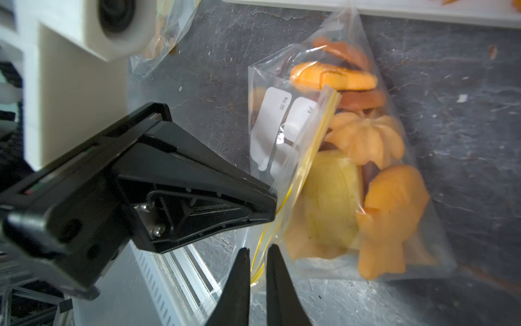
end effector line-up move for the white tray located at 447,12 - right by 12 cm / up by 11 cm
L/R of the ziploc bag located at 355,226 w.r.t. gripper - right
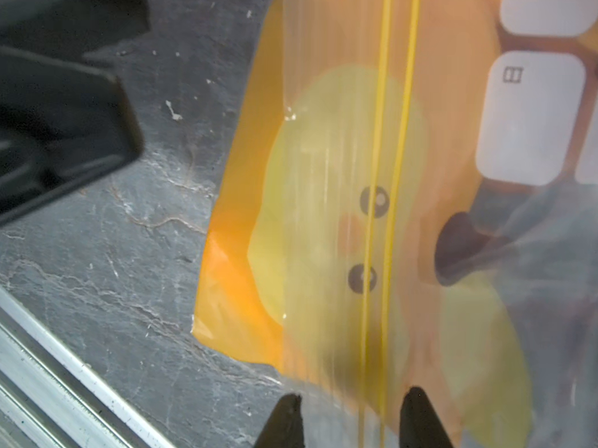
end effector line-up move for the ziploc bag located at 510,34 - right by 5 cm / up by 8 cm
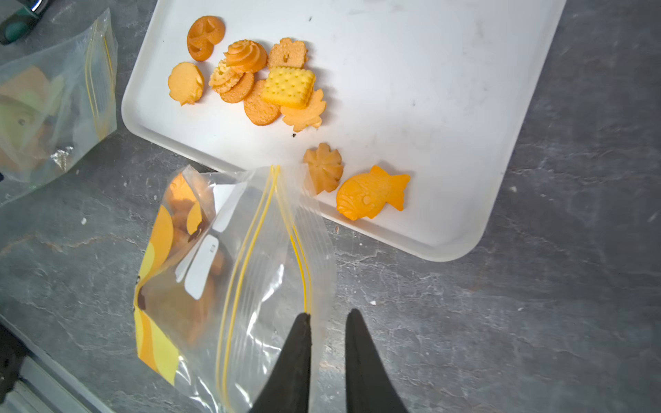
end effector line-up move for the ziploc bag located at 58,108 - left by 35 cm / up by 5 cm
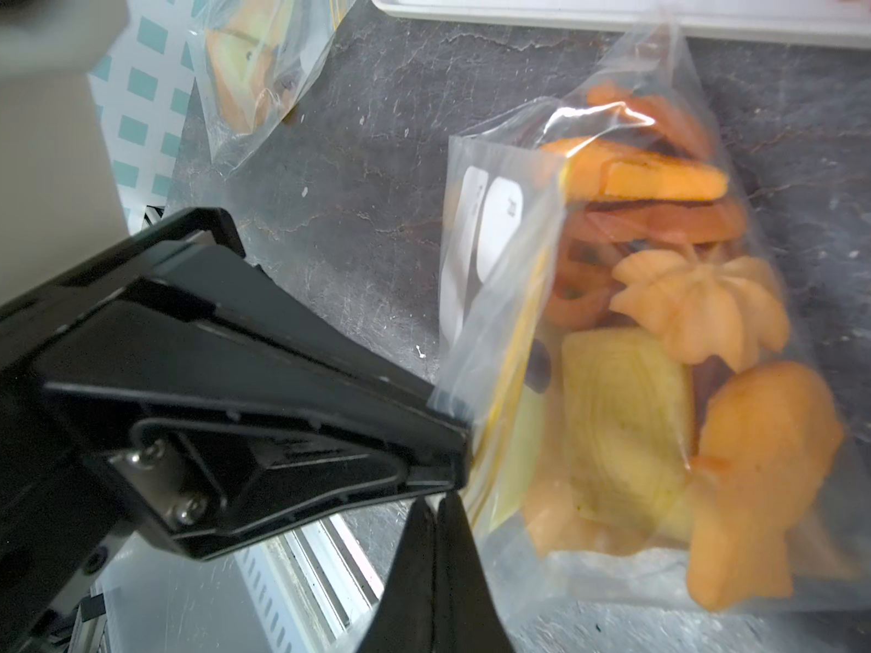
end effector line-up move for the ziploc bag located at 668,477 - right by 6 cm / up by 1 cm
